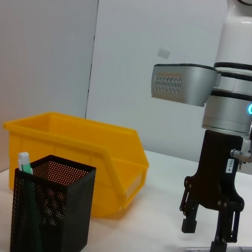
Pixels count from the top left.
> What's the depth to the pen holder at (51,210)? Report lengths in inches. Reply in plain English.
Looking through the camera, the pen holder at (51,210) is about 13.9 in away.
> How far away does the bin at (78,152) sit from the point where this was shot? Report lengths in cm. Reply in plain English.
From the lens, the bin at (78,152) is about 47.1 cm away.
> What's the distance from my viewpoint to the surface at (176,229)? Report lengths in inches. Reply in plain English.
The z-distance from the camera to the surface at (176,229) is 19.8 in.
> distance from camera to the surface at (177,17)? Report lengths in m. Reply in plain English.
The camera sees the surface at (177,17) at a depth of 0.824 m.
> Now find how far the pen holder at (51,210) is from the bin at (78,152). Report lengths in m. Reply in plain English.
Measured in 3D, the distance from the bin at (78,152) to the pen holder at (51,210) is 0.131 m.
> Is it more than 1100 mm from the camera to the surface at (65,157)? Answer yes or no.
No.
